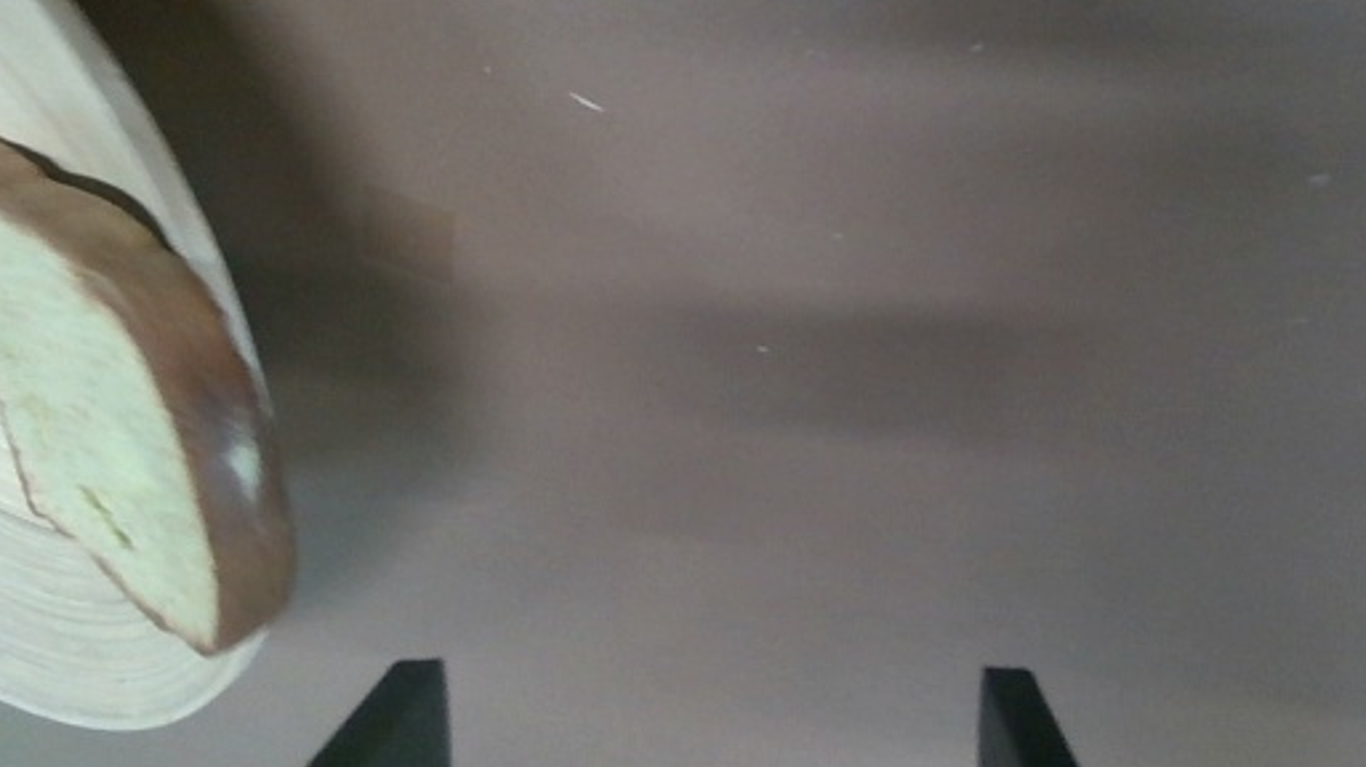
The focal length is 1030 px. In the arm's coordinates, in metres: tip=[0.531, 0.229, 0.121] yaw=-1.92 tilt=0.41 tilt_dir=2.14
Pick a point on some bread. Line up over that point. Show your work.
Bread: at (129, 400)
Spot straight below the gripper: (866, 352)
Gap right in the picture ≈ -0.174 m
Gap up in the picture ≈ 0.001 m
Picture right, in the arm's axes = (cos(yaw), sin(yaw)) = (cos(-1.92), sin(-1.92)) = (-0.342, -0.940)
Picture up, in the arm's axes = (-sin(yaw), cos(yaw)) = (0.940, -0.342)
Move = gap right × picture right + gap up × picture up = -0.174 × (-0.342, -0.940) + 0.001 × (0.940, -0.342) = (0.060, 0.163) m
Target = tip + move = (0.531, 0.229) + (0.060, 0.163) = (0.591, 0.392) m
Distance to move = √(0.060² + 0.163²) = 0.174 m
Lined up already (within 0.02 m)? 0.174 ≥ 0.02, so no
